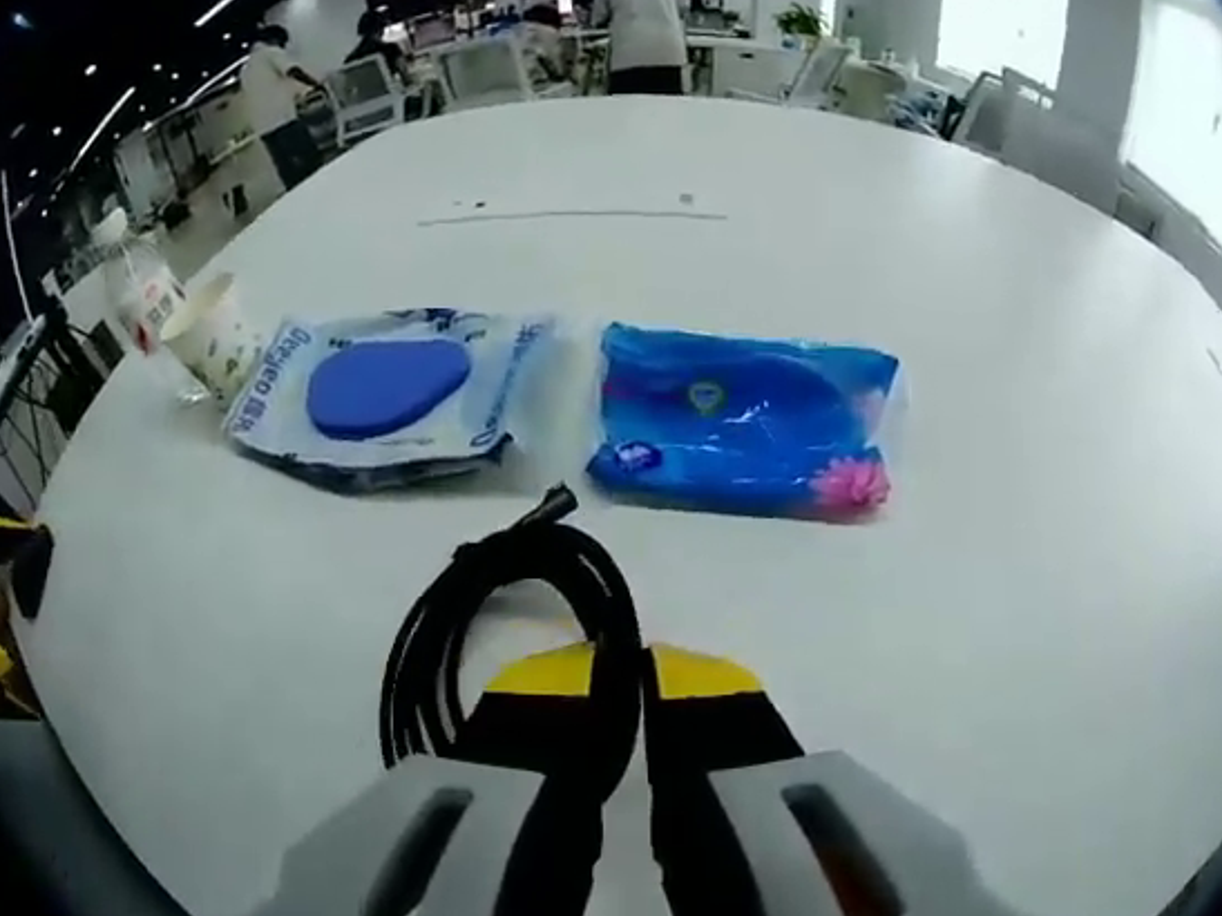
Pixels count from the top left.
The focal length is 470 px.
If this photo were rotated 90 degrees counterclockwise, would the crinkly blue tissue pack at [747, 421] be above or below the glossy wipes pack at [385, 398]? above
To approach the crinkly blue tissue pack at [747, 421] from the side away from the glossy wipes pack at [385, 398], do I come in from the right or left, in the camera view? right
